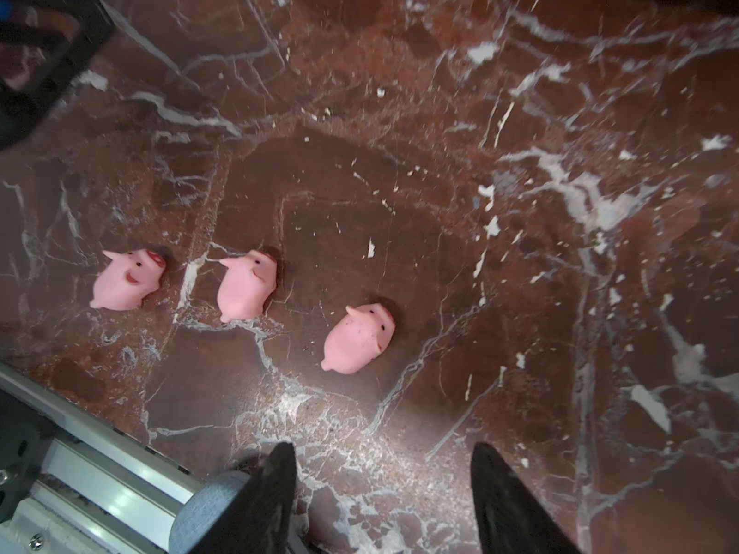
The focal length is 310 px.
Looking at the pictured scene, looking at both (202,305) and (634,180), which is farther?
(202,305)

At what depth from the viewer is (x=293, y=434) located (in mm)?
211

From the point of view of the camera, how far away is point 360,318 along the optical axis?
0.188m

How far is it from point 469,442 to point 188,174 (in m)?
0.279

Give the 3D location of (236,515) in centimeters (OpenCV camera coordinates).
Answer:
(-2.8, 4.8, 6.7)

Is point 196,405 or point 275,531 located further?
point 196,405

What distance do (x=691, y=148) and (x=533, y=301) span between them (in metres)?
0.134

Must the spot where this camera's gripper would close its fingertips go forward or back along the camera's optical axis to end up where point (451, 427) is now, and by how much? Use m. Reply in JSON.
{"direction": "forward", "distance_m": 0.100}

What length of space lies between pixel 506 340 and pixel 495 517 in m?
0.134

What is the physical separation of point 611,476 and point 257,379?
227mm

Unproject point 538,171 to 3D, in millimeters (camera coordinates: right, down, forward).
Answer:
(114, -66, 207)

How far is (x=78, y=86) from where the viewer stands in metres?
0.294

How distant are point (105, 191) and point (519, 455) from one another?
36.5cm

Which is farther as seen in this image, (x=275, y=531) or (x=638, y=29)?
(x=638, y=29)

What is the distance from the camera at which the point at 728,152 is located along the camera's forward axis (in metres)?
0.188

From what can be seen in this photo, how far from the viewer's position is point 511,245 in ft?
0.667

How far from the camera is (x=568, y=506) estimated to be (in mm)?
176

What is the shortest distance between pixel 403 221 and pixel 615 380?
0.522ft

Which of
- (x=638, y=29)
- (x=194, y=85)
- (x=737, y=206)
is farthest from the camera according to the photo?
(x=194, y=85)

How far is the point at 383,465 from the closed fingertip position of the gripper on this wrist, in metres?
0.121

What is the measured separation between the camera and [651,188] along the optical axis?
19.3 centimetres

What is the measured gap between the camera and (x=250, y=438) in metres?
0.217

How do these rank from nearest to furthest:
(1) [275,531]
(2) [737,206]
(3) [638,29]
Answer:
(1) [275,531] < (2) [737,206] < (3) [638,29]

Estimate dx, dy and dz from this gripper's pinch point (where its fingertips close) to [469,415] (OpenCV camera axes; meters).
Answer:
(0.061, 0.030, 0.099)

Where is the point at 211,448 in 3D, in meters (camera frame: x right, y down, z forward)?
(-0.109, 0.112, 0.220)

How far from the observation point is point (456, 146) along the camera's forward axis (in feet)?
0.723

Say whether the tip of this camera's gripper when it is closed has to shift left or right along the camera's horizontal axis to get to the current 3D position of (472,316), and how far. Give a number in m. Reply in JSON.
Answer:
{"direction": "right", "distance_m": 0.065}
